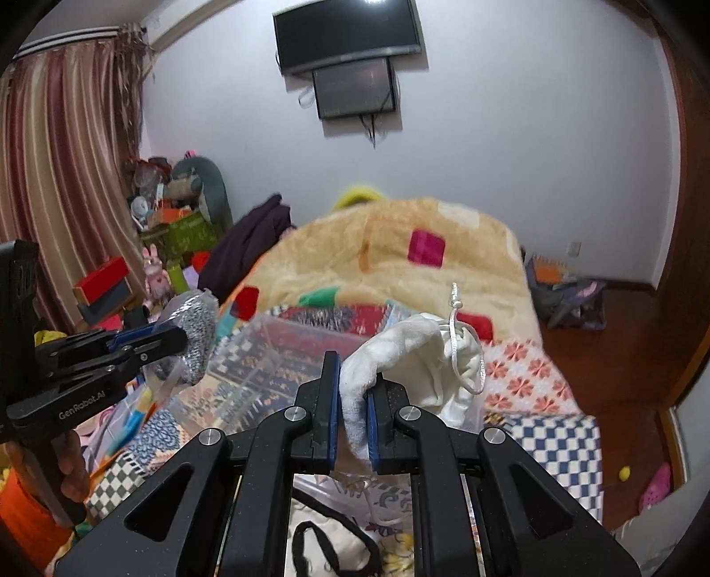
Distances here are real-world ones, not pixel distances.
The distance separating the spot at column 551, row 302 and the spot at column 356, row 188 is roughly 1.16 m.
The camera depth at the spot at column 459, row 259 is 0.61 m.
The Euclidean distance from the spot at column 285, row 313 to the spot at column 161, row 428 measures 0.31 m.
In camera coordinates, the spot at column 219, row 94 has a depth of 1.26 m.
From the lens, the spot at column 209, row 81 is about 1.21 m away.
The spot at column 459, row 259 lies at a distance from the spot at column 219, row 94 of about 1.72 m.
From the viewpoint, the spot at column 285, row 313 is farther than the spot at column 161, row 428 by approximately 0.26 m.
